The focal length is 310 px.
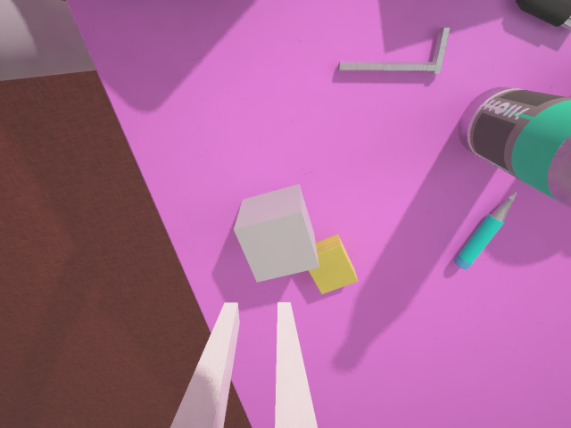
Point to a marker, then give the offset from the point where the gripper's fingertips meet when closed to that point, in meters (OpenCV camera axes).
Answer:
(484, 234), offset (0.200, -0.019, 0.174)

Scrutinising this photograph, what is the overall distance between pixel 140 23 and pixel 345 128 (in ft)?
0.575

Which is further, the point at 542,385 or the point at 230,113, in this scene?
the point at 542,385

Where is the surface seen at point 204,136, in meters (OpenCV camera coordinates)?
(-0.069, -0.066, 0.269)

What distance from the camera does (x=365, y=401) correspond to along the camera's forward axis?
444 mm

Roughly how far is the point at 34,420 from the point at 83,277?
137.5 cm

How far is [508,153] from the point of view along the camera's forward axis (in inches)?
8.03

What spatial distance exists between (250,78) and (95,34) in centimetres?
11.8

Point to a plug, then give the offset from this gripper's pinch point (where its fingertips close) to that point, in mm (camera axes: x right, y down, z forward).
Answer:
[549, 11], offset (192, -179, 91)

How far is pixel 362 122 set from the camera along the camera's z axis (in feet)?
0.860

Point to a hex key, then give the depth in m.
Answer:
[402, 65], 0.236 m

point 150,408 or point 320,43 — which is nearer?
point 320,43

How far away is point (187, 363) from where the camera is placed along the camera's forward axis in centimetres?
177.3

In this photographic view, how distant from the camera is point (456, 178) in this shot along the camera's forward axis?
11.23 inches

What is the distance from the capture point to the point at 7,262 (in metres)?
1.447

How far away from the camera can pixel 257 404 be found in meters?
0.449

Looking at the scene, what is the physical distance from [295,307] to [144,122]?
0.247 meters

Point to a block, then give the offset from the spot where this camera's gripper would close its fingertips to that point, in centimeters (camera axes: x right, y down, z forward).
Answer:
[277,234], offset (0.4, -2.3, 12.5)

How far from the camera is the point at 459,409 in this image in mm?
452

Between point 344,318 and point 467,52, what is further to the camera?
point 344,318

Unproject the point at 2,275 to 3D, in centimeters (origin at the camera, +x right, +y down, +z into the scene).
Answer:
(-134.7, 29.5, 148.4)
